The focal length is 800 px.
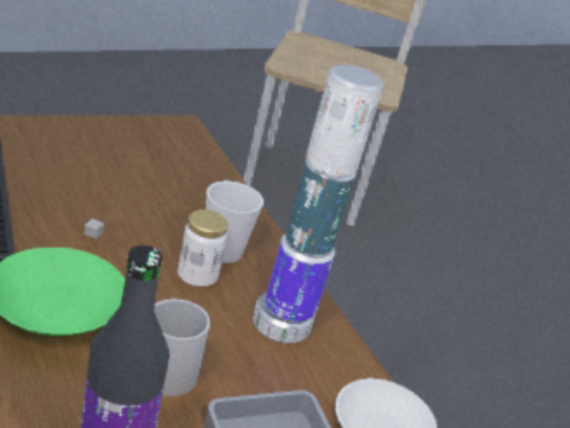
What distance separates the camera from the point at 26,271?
109.6 centimetres

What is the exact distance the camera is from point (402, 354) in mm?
2224

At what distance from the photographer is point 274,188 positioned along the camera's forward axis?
9.337 feet

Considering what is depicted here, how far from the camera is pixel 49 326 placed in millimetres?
1032

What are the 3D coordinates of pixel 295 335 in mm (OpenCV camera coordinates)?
(15, 169, 1106)

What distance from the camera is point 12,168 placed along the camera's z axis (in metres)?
1.331

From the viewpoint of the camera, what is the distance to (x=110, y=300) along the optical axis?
108.6 centimetres

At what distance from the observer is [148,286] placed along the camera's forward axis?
71.1 cm

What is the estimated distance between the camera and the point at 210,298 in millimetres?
1161

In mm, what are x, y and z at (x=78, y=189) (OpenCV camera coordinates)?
(-338, -39, 1324)

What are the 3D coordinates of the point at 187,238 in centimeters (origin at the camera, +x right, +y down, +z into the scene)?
(-13.8, 3.5, 114.1)

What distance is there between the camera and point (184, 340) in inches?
36.82
